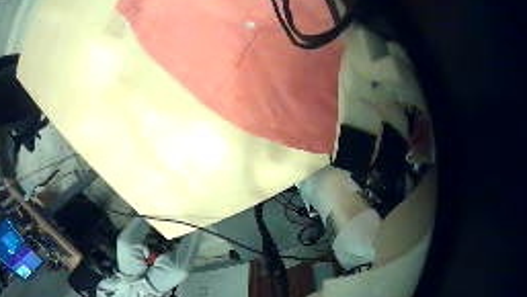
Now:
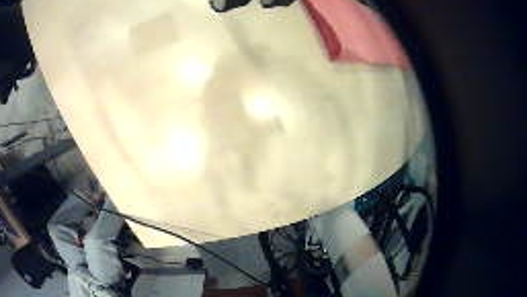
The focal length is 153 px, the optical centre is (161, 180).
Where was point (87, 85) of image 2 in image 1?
[93, 135]
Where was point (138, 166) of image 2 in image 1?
[142, 180]
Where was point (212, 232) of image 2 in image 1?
[210, 216]
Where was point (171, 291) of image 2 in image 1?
[220, 284]
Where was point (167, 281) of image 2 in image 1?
[216, 275]
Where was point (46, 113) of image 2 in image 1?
[71, 150]
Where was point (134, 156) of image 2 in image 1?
[138, 174]
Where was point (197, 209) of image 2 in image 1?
[192, 200]
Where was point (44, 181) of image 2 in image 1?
[86, 206]
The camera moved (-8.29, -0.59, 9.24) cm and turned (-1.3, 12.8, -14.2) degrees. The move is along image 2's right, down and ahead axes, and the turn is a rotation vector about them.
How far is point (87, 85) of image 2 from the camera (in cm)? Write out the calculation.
Match in image 1: (93, 135)
Lens distortion: too large to triangulate
Depth ~ 21.1 cm
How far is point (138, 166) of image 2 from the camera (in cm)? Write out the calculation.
Match in image 1: (142, 180)
Lens distortion: small
Corrected for the turn = (142, 180) rotated by (1.3, -12.8, 14.2) degrees = (107, 167)
Shift in x = 107 - 138 = -31 px
Pixels from centre = 107 - 161 = -54 px
Depth = (focal length * move right - pixels from centre * move ahead) / shift = (153 * (-8.29) - (-54) * 9.24) / (-31) = (-1268.37 - (-498.96)) / (-31) = -769.41 / (-31) = 24.8 cm
